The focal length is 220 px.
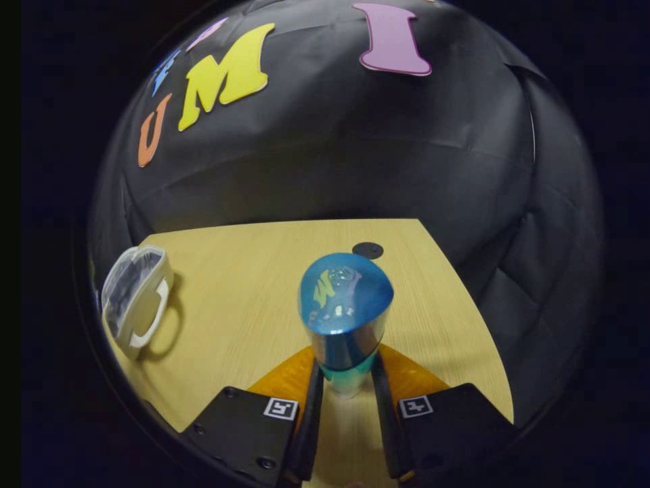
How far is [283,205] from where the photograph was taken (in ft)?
1.691

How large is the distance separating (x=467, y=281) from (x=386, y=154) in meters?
0.551

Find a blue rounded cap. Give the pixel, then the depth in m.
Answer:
(342, 305), 0.071 m

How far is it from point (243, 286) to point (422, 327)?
0.272 metres

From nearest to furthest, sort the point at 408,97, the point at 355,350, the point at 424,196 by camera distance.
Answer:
the point at 355,350 → the point at 408,97 → the point at 424,196

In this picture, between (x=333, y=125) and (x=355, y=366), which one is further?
(x=333, y=125)

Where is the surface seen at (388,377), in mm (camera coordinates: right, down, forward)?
(31, 80, 87)

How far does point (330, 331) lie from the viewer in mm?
66

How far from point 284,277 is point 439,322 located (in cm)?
24.0

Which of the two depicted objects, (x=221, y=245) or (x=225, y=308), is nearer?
(x=225, y=308)

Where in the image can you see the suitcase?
(132, 299)

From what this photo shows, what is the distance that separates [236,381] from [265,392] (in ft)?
0.479

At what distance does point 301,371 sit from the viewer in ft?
0.332

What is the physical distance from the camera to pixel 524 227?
440mm

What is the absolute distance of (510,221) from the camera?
451 mm

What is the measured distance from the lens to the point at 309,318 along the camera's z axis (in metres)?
0.072

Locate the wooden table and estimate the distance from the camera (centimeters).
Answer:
[237, 299], 29.4 centimeters

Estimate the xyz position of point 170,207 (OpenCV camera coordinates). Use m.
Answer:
(-0.529, -0.138, 0.563)

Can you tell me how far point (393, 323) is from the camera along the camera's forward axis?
0.758 feet

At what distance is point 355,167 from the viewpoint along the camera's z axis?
43.2cm
